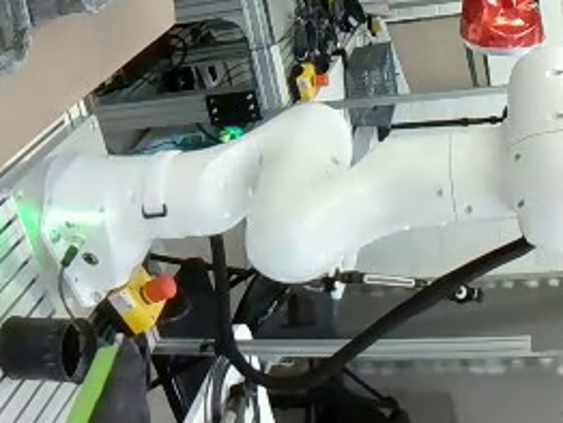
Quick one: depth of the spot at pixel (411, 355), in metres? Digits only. 4.028
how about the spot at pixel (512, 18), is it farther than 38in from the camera no
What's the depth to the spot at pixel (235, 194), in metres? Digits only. 0.956
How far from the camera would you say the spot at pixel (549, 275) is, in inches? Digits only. 165.0
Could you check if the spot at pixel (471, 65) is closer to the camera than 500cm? yes
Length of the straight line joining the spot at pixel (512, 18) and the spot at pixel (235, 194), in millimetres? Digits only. 577
